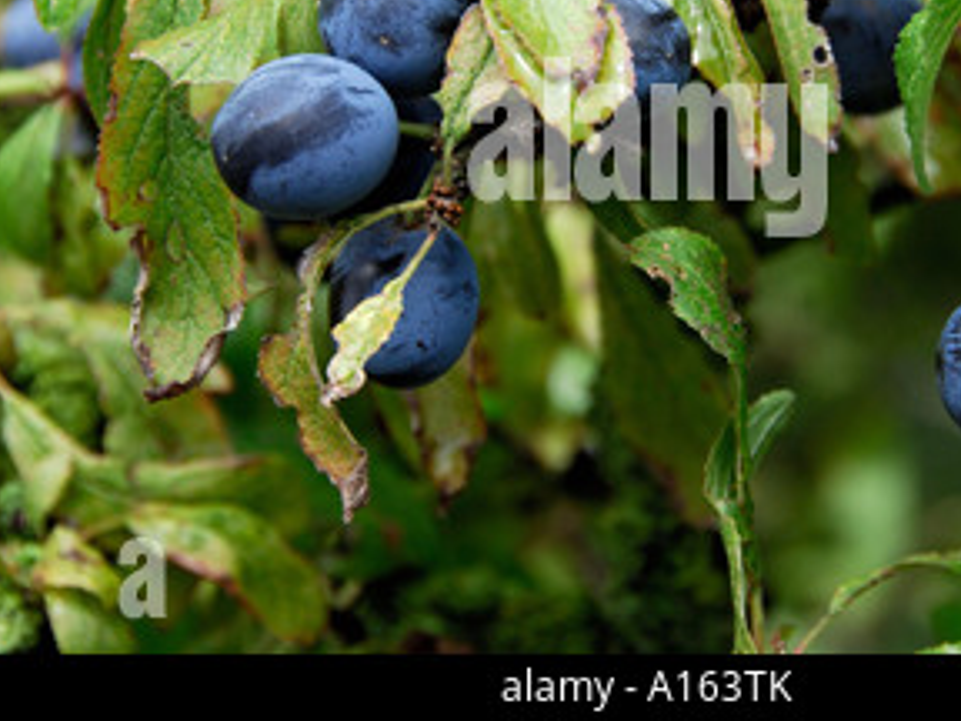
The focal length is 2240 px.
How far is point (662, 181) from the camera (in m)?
0.24
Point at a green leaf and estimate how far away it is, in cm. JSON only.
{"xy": [171, 198], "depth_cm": 20.6}
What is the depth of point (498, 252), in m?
0.26
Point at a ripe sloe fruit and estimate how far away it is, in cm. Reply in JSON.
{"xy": [305, 138], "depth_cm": 18.4}
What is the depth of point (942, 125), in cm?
26.7
